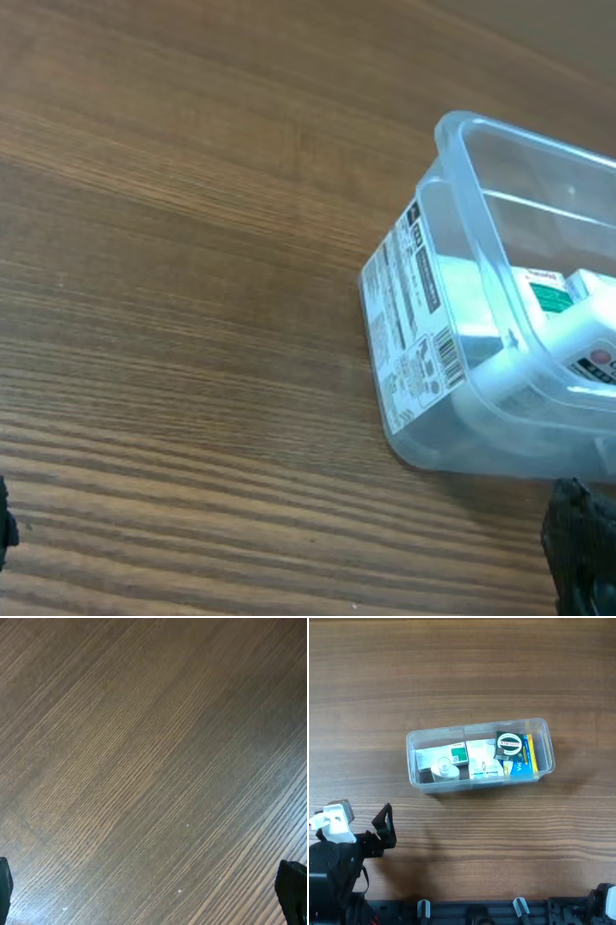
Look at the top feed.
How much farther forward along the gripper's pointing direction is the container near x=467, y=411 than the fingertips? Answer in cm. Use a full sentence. Ignoring sideways offset, the container near x=467, y=411 is ahead of the fingertips along the gripper's pointing direction by 9.0cm.
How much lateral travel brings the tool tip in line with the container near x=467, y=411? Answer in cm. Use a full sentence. The off-center distance of the container near x=467, y=411 from the gripper centerline is 6.7cm right.
